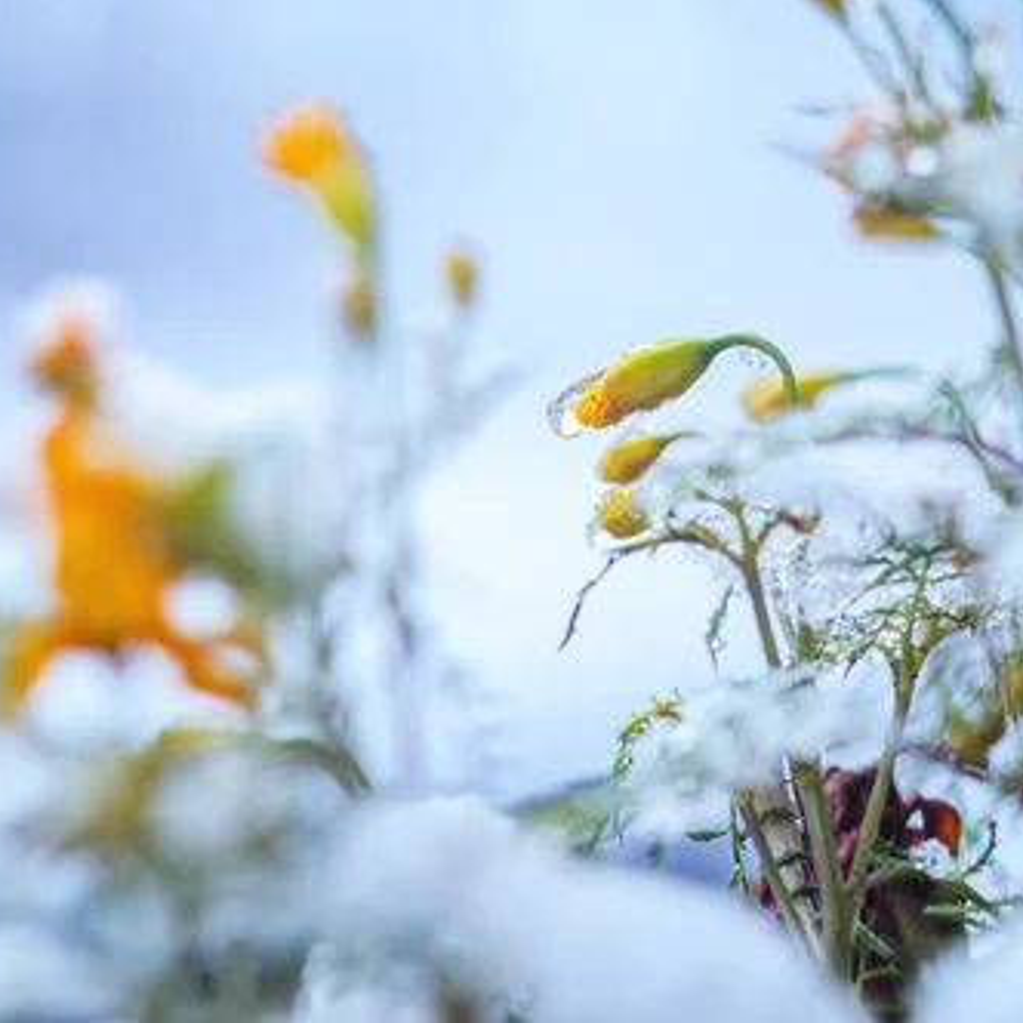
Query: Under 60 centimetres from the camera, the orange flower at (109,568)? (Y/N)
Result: Y
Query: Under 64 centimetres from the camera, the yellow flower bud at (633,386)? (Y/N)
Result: Y
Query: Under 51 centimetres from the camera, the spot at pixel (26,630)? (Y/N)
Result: Y
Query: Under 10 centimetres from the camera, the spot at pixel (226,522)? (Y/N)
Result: N
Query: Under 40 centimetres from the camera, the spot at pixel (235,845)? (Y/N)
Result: Y
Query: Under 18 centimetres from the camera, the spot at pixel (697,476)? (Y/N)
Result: N
